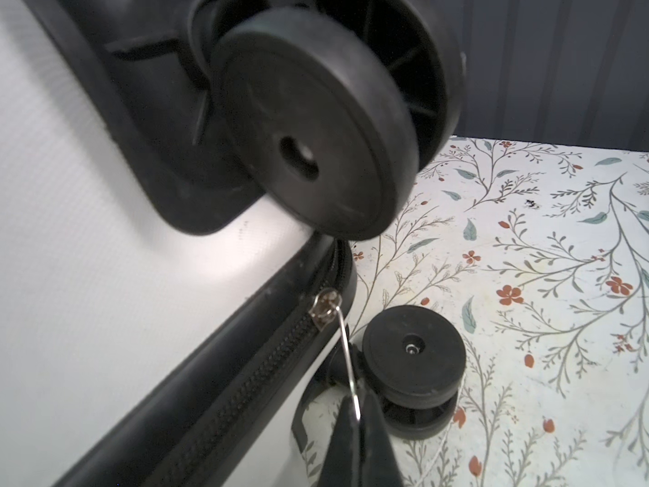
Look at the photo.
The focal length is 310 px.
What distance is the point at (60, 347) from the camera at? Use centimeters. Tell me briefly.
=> From where the picture was taken, the point at (60, 347) is about 7.5 cm away.
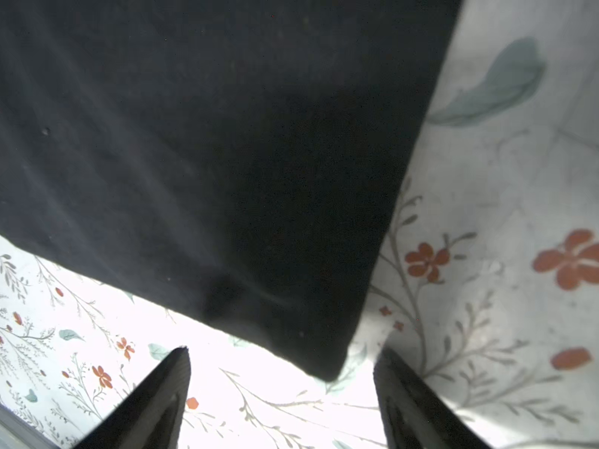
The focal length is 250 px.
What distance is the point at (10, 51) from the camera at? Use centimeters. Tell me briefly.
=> From where the picture was taken, the point at (10, 51) is about 8.4 cm away.
